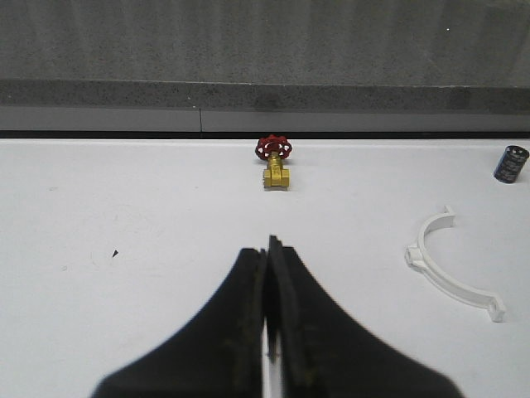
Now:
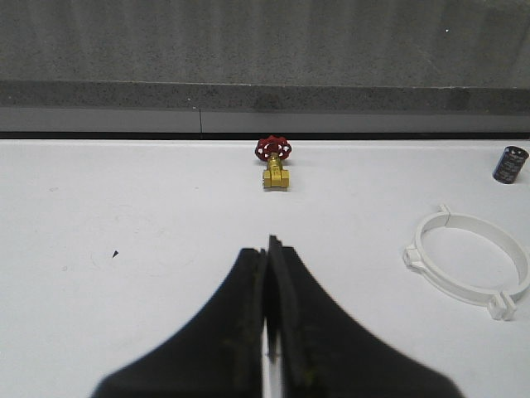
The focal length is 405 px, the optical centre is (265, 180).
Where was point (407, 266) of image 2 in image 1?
[409, 265]
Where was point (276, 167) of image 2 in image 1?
[276, 167]
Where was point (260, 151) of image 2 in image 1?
[260, 150]
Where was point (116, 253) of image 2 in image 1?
[116, 252]
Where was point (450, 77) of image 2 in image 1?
[451, 76]
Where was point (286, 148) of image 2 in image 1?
[286, 148]
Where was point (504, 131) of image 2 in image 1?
[505, 130]
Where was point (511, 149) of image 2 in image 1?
[512, 148]
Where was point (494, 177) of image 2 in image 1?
[495, 176]
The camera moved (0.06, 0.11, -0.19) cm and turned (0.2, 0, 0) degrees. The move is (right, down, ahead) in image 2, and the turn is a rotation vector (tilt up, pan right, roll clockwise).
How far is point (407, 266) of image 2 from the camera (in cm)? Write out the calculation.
Match in image 1: (409, 265)
Lens distortion: small
Without the rotation = (409, 265) rotated by (-0.2, 0, 0) degrees = (409, 266)
Parallax in x = 409 − 407 = 2 px, too small to triangulate
Depth ≈ 45.4 cm
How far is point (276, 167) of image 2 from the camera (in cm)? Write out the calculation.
Match in image 1: (276, 167)
Lens distortion: small
Without the rotation = (276, 167) rotated by (-0.2, 0, 0) degrees = (276, 168)
Parallax in y = 168 − 167 = 1 px, too small to triangulate
Depth ≈ 54.7 cm
